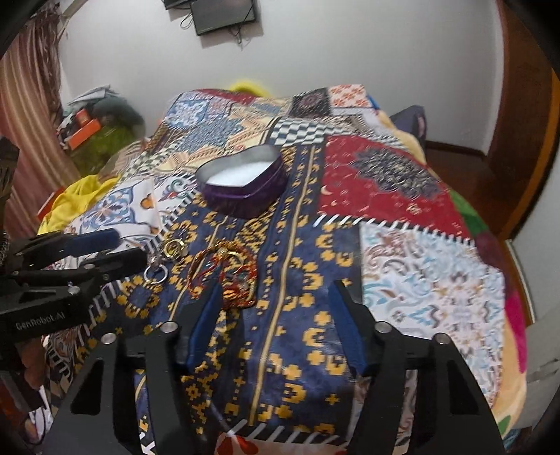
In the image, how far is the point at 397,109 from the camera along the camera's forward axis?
116.3 cm

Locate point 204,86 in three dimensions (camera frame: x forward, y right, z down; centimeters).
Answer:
(120.8, -47.4, -101.2)

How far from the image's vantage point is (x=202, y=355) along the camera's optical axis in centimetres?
7.1

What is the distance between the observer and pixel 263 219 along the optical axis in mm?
194

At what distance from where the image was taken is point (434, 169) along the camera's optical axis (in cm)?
114.9

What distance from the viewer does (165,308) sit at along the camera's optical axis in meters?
0.137

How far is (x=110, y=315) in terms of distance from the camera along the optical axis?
12.2 centimetres

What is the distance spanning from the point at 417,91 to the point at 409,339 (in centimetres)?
168.6

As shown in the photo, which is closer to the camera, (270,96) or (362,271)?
(362,271)

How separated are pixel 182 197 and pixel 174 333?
0.211 m

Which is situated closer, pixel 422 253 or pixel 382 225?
pixel 422 253

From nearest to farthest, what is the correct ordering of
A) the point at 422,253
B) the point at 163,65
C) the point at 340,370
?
the point at 340,370
the point at 422,253
the point at 163,65

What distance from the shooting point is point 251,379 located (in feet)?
0.322

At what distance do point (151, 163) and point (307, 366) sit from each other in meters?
0.370

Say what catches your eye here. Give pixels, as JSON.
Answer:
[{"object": "bracelets", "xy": [228, 276]}, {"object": "rings", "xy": [174, 249]}]

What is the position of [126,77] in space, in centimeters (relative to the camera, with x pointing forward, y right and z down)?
(107.7, -116.3, -122.2)

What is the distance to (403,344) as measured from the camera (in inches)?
2.37

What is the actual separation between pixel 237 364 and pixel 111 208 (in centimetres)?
23.4
